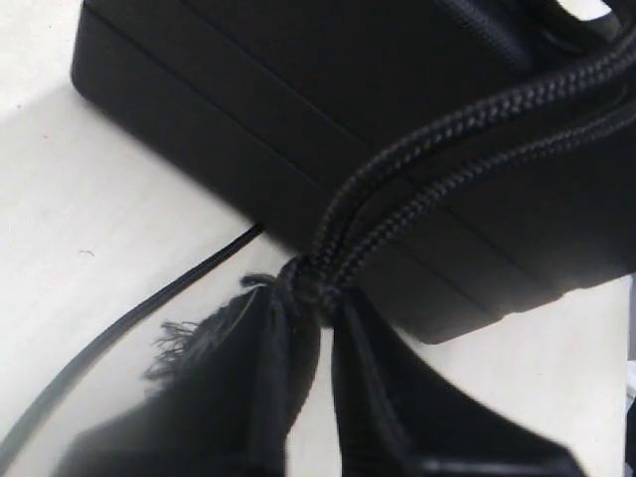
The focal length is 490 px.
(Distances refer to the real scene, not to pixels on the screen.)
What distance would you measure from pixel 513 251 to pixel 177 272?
0.174m

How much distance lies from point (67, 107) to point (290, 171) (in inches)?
5.44

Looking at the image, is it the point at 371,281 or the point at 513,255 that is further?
the point at 371,281

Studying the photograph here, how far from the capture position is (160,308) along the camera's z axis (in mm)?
256

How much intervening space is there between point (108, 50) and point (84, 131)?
0.060m

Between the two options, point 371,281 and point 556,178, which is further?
point 371,281

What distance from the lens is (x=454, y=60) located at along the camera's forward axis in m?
0.177

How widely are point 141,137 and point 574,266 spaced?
0.237 metres

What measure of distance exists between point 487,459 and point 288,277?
7.5 centimetres

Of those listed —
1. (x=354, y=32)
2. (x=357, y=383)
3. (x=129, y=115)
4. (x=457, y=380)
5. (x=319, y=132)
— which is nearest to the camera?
(x=357, y=383)

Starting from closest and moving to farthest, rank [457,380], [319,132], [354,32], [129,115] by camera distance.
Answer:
[354,32] < [319,132] < [129,115] < [457,380]

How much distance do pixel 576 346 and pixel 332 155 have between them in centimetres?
28.9

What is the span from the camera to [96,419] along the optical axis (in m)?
0.224

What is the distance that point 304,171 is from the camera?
24.7 centimetres

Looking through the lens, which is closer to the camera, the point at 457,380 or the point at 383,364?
the point at 383,364

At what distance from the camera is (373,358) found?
0.270ft

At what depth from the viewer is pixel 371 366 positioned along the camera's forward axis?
0.080m

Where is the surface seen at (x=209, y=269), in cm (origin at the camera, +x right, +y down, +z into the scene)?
(-6.0, 3.0, 27.6)

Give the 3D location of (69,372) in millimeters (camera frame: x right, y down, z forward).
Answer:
(-114, 72, 227)

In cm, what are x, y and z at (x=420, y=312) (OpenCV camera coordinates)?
(6.3, 5.8, 29.4)

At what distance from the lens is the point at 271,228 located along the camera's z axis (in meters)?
0.294

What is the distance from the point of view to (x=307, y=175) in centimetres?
24.8

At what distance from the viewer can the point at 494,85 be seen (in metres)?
0.179
